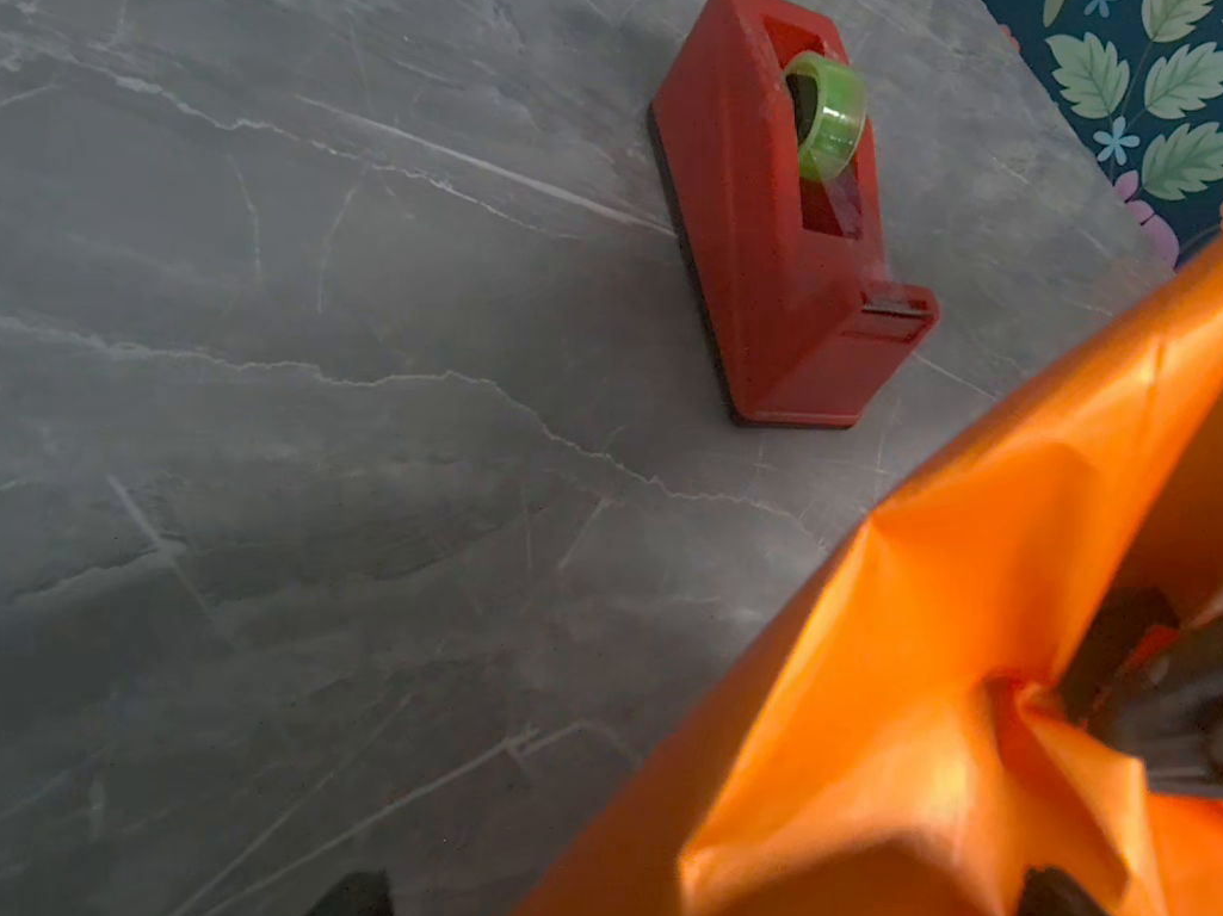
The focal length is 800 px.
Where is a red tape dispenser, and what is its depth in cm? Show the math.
Location: (763, 128)
Edges: (682, 234), (876, 177)
Size in the image = √((876 − 682)² + (234 − 177)²) = 202 px
Real size ≈ 7.8 cm
Depth = focal length × real size ÷ size in the image = 800 × 7.8 ÷ 202 = 30.9 cm
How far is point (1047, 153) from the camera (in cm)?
56.9
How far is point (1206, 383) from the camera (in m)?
0.092
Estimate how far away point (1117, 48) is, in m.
0.622
